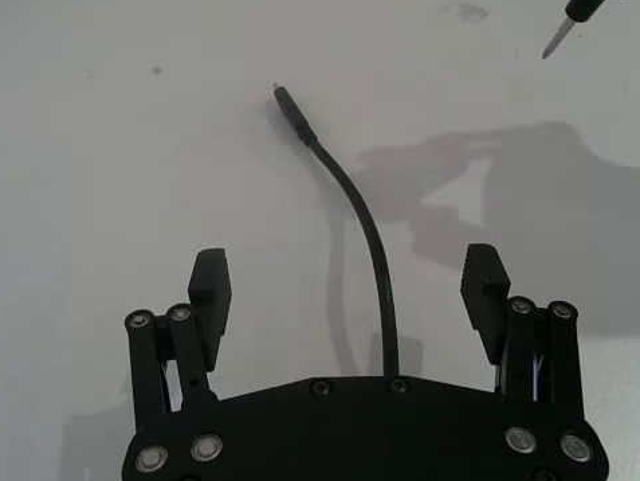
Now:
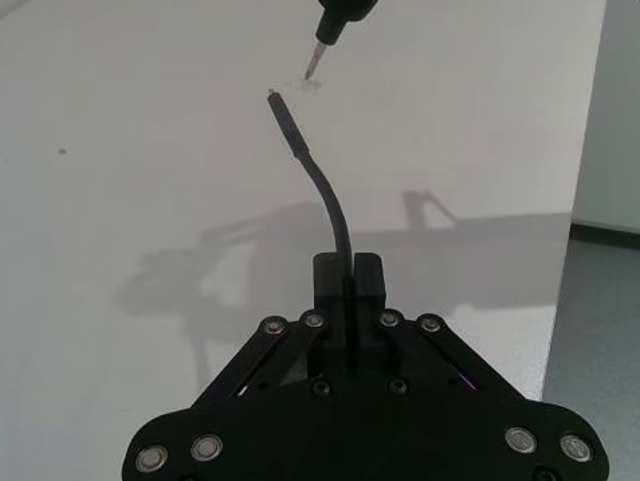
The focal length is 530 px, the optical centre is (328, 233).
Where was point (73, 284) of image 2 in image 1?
[167, 222]
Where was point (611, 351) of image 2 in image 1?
out of view
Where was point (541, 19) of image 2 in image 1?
out of view
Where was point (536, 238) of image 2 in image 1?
out of view
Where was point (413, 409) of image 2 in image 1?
on the gripper
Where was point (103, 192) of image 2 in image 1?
[212, 116]
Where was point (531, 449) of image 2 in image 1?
on the gripper
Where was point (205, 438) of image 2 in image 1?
on the gripper
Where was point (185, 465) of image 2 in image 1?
on the gripper
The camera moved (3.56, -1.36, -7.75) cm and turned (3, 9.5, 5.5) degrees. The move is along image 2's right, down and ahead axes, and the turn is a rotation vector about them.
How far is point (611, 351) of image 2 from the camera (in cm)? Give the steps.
Same point in image 1: out of view, so can't triangulate
Depth ≈ 106.2 cm
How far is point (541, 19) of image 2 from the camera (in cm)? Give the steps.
Same point in image 1: out of view, so can't triangulate
Depth ≈ 50.3 cm
